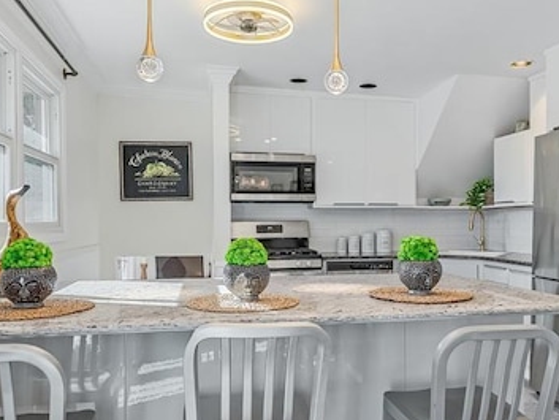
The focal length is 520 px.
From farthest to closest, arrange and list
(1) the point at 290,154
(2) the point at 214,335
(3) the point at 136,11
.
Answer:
(1) the point at 290,154, (3) the point at 136,11, (2) the point at 214,335

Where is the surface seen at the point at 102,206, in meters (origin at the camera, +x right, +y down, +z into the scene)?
(-1.61, -0.03, 4.80)

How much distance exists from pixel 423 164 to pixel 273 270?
1.89 meters

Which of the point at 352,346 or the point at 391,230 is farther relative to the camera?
the point at 391,230

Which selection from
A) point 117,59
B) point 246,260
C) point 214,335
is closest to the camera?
point 214,335

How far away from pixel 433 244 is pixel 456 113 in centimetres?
323

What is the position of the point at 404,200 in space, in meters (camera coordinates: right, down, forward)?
(1.22, -0.09, 5.02)

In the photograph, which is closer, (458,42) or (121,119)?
(458,42)

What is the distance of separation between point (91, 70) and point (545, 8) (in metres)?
3.25

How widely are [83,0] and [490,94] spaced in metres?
3.34

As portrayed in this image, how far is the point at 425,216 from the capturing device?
5297 millimetres

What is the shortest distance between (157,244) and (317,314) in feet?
11.8

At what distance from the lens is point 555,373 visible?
1357 millimetres

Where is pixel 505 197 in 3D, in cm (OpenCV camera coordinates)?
(200, -11, 451)

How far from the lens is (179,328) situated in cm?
141

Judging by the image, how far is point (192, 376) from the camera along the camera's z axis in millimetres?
1266

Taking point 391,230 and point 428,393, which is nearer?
point 428,393

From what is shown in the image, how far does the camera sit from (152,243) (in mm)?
4862

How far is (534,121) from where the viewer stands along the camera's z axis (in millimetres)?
4267

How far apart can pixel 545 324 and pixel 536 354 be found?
0.23m

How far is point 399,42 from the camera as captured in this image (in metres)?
3.45

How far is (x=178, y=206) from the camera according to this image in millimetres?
4905

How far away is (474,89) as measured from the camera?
444 centimetres
